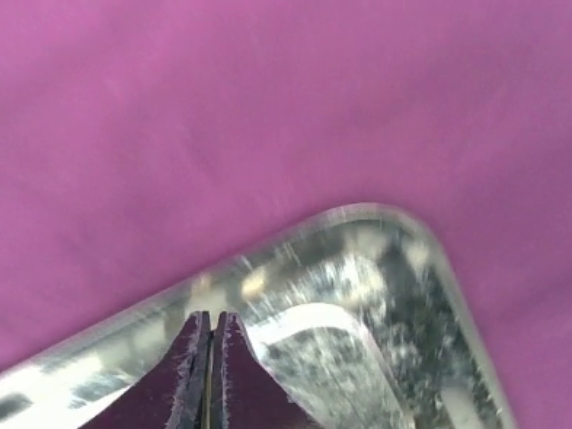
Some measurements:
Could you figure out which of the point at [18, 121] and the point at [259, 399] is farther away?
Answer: the point at [18, 121]
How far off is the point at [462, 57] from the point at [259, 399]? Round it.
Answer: Close to 6 inches.
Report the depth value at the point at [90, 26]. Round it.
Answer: That's 7 inches.
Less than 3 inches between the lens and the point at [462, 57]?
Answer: No
